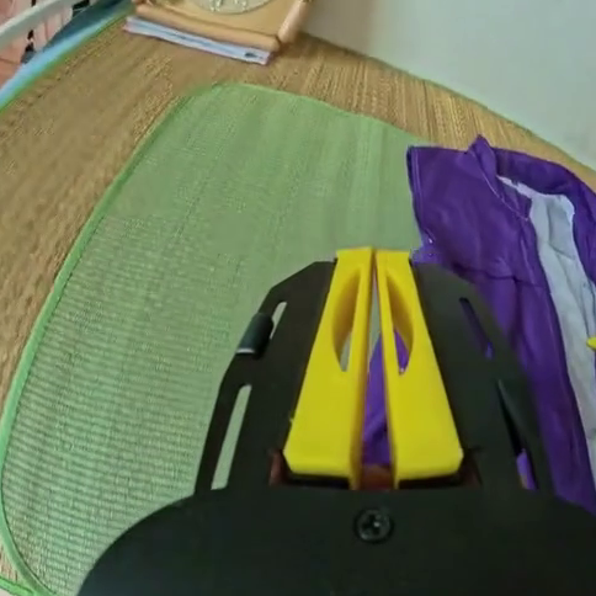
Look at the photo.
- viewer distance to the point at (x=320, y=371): 8.2 cm.
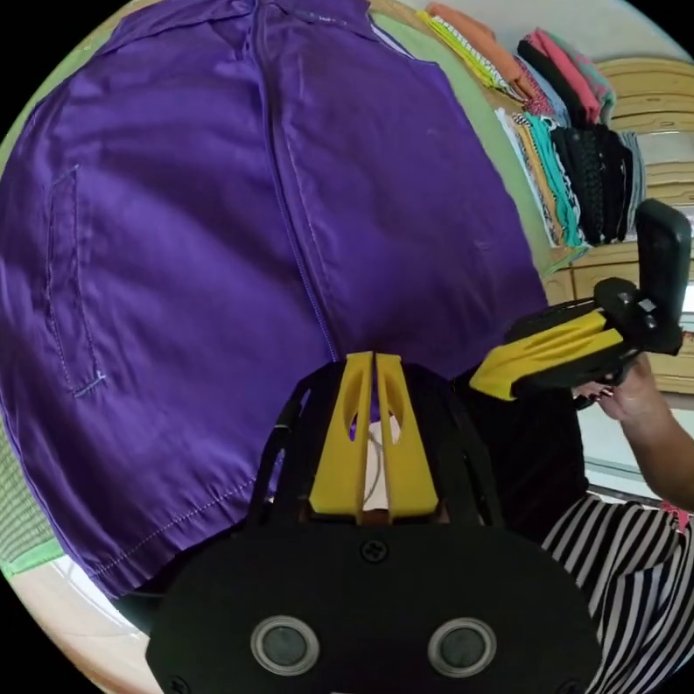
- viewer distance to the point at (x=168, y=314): 12.3 cm.
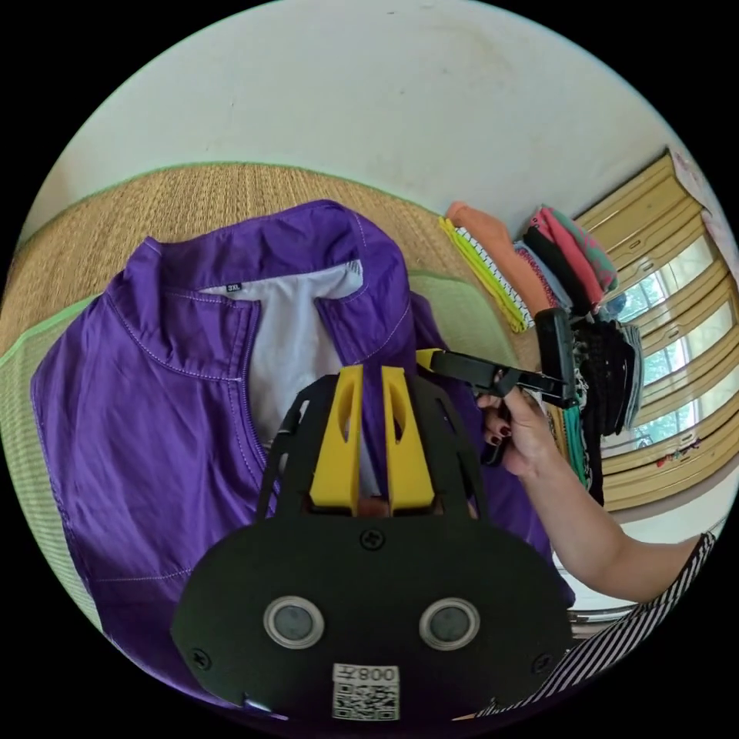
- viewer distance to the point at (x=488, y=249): 46.0 cm.
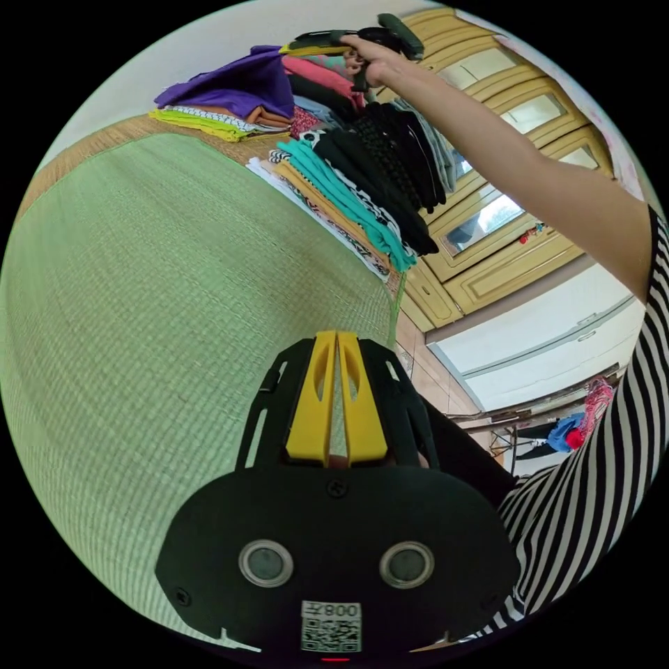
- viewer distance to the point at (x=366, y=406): 7.8 cm.
